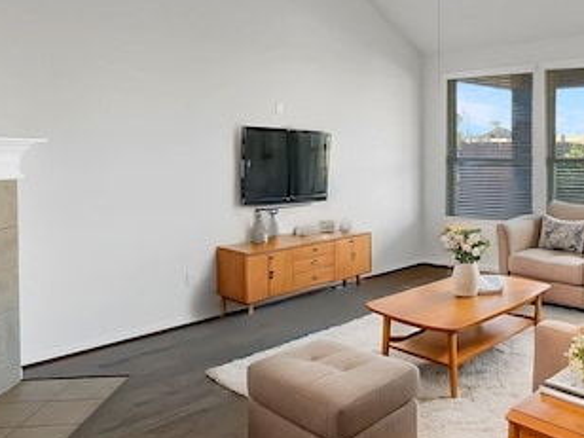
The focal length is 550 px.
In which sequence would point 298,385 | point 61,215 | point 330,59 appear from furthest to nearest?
1. point 330,59
2. point 61,215
3. point 298,385

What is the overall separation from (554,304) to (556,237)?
712 millimetres

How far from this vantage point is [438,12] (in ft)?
19.4

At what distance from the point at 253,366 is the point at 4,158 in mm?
2074

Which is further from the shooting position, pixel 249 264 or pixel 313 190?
pixel 313 190

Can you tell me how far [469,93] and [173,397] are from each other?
5.06 meters

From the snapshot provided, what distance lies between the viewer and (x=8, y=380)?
368 cm

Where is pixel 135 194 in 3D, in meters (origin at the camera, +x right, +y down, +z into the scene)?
(-1.13, -0.19, 4.50)

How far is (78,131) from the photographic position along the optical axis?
4.17m

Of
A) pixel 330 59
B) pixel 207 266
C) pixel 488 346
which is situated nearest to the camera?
pixel 488 346

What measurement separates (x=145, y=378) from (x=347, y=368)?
171 centimetres

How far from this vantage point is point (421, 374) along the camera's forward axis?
3361 millimetres

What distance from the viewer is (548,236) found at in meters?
5.10

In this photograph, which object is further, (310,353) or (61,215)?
(61,215)

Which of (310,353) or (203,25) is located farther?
(203,25)

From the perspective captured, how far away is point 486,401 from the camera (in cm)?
291

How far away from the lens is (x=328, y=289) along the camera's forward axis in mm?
5732

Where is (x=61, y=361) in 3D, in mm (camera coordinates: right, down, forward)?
(-1499, 968, 4106)

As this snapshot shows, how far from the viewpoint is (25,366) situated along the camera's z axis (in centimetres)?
401

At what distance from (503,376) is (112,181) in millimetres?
3098

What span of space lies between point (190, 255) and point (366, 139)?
2541 mm

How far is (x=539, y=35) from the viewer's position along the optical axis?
18.3ft

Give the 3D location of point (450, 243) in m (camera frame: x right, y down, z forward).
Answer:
(1.12, 0.17, 3.66)
